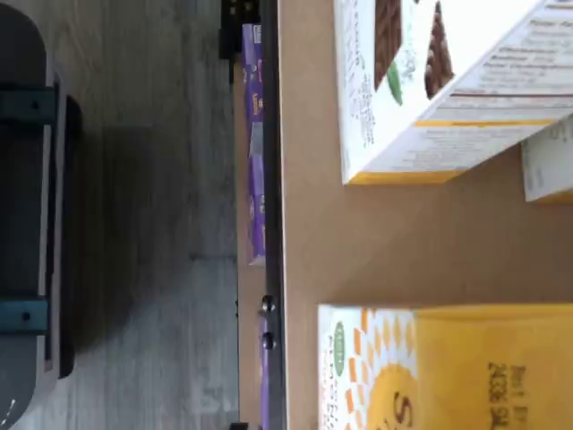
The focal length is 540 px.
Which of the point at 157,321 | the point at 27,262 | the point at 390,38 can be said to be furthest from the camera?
the point at 157,321

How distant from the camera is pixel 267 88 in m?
0.309

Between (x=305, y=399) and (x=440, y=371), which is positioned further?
(x=305, y=399)

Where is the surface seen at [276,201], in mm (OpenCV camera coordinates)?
(-10, -13, 286)

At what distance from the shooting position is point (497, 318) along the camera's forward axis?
0.125m

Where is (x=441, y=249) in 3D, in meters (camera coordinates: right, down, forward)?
(0.073, 0.012, 0.267)

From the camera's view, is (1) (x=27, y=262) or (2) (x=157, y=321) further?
(2) (x=157, y=321)

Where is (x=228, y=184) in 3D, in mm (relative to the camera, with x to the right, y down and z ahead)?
(-123, -75, 1010)

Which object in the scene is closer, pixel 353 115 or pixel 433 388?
pixel 433 388

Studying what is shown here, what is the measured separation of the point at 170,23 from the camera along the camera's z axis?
1.041m

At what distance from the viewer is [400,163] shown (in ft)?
0.740

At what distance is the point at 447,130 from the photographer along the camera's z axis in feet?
0.592

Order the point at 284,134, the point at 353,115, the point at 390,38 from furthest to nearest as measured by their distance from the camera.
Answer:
1. the point at 284,134
2. the point at 353,115
3. the point at 390,38

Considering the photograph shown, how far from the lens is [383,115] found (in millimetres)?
195

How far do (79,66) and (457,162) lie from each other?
0.946 meters

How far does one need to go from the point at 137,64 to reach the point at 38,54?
0.378m

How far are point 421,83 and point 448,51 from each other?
0.019 m

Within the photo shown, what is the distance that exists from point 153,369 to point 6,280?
1.257 ft

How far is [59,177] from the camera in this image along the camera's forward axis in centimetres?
70.1

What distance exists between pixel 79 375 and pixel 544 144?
0.877 meters

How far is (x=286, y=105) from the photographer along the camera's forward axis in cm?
26.9

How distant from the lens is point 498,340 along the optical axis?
12.2 cm

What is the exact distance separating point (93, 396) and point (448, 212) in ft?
2.728
